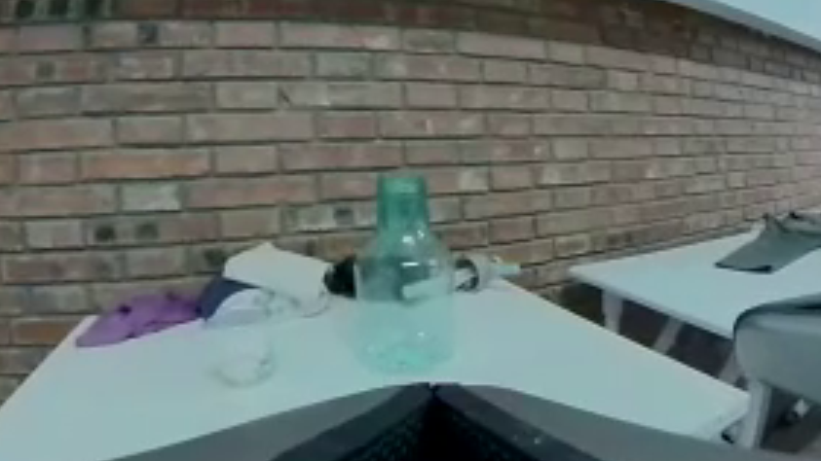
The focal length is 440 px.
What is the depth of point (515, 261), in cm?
96.7
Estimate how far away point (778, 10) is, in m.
1.19
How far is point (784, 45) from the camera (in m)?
1.45
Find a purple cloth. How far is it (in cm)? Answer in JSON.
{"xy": [147, 316], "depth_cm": 61.7}
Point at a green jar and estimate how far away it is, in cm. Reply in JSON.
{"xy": [407, 272], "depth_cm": 51.1}
